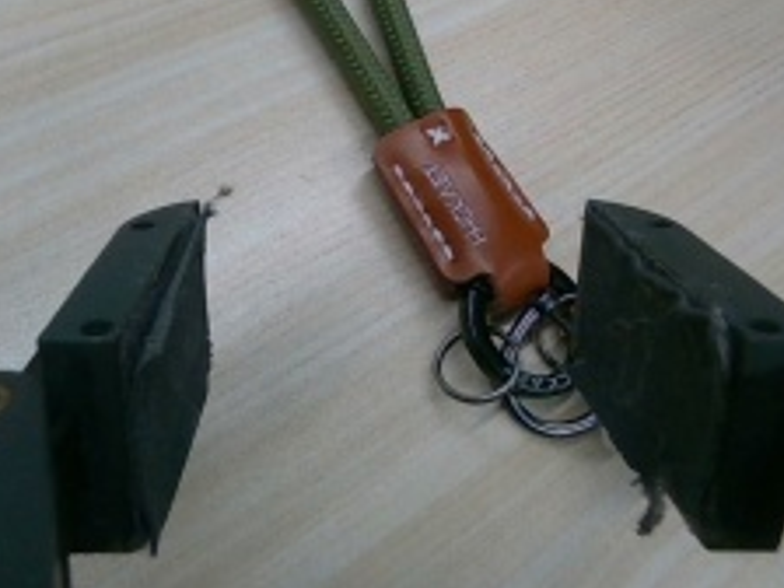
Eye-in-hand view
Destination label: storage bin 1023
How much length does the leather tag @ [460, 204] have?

approximately 0.042 m

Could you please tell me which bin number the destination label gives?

The destination label gives bin number 1023.

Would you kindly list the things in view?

Gripper jaws, a keychain with a cord, and a wooden-looking surface

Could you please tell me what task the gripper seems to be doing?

Reaching to pick up a keychain

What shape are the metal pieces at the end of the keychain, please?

Round rings

